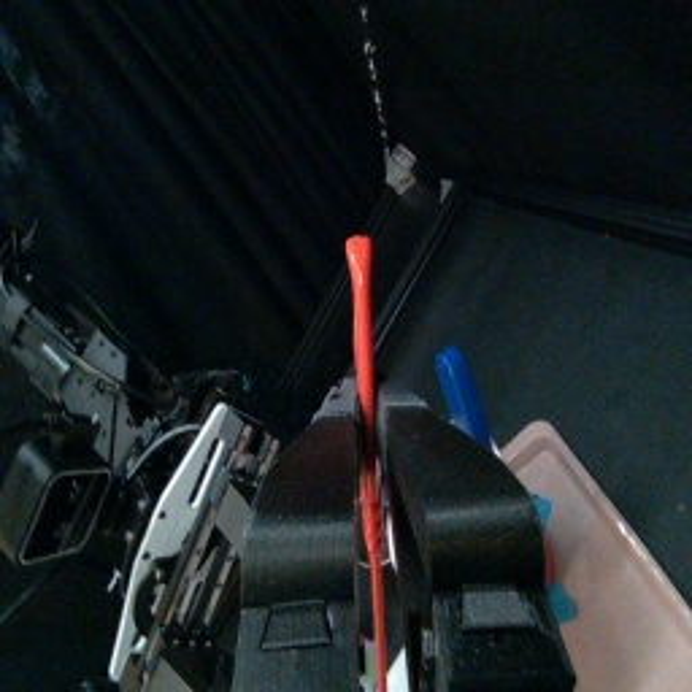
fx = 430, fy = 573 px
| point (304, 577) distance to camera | 7.1 cm. |
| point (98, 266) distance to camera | 64.4 cm. |
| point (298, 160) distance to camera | 67.1 cm. |
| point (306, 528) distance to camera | 7.3 cm. |
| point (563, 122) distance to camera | 36.9 cm. |
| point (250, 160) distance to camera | 65.5 cm. |
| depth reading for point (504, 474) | 8.1 cm. |
